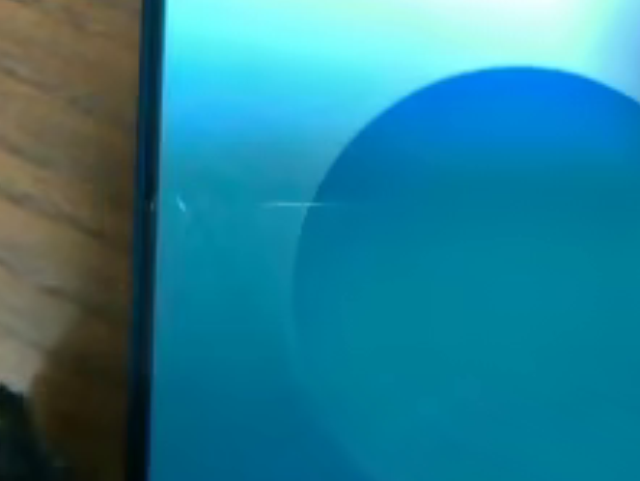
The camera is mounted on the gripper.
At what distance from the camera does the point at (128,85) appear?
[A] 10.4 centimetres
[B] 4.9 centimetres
A

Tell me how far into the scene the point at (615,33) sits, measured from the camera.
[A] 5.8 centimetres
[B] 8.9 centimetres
B

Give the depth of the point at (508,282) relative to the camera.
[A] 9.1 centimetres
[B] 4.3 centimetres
A

